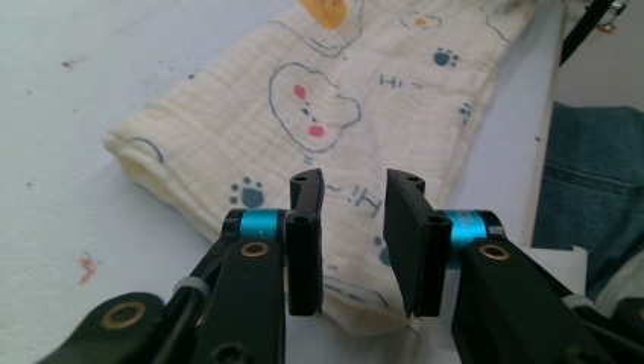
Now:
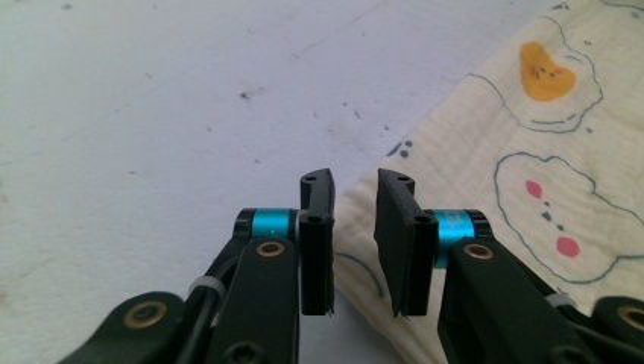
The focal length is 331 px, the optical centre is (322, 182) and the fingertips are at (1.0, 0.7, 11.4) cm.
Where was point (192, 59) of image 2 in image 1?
[13, 39]
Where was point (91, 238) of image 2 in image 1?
out of view
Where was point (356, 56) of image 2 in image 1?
[174, 27]
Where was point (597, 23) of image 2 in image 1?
out of view
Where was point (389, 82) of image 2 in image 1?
[200, 42]
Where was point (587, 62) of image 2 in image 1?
[359, 2]
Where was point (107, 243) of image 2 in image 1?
out of view
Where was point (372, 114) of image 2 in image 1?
[183, 67]
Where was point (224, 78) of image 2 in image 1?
[47, 52]
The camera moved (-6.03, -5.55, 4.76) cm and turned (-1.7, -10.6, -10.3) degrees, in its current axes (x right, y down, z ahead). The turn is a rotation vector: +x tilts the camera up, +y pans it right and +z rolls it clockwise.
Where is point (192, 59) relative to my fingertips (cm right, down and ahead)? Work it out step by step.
In image 1: (13, 39)
Lens distortion: small
With the camera's turn undone = (13, 39) rotated by (1.7, 10.6, 10.3) degrees = (134, 5)
Disparity in x = 134 - 192 = -58 px
Pixels from centre = 134 - 322 = -188 px
Depth = (focal length * move right - pixels from centre * move ahead) / disparity = (331 * (-6.03) - (-188) * 4.76) / (-58) = (-1995.93 - (-894.88)) / (-58) = -1101.05 / (-58) = 19.0 cm
Right of the camera = (x - centre x) * depth / focal length = (192 - 322) * 19.0 / 331 = -7.5 cm
Down from the camera = (y - centre y) * depth / focal length = (59 - 182) * 19.0 / 331 = -7.1 cm
Offset = (right, down, depth) - fingertips = (-7.5, -7.1, 19.0) - (1.0, 0.7, 11.4) = (-8.5, -7.8, 7.6) cm
Between the fingers? no
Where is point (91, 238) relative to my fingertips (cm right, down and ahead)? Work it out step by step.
In image 1: out of view, so can't triangulate
Estimated depth: about 12.8 cm
Right of the camera = (x - centre x) * depth / focal length = (91 - 322) * 12.8 / 331 = -8.9 cm
Down from the camera = (y - centre y) * depth / focal length = (238 - 182) * 12.8 / 331 = 2.2 cm
Offset = (right, down, depth) - fingertips = (-8.9, 2.2, 12.8) - (1.0, 0.7, 11.4) = (-9.9, 1.5, 1.4) cm
Between the fingers? no
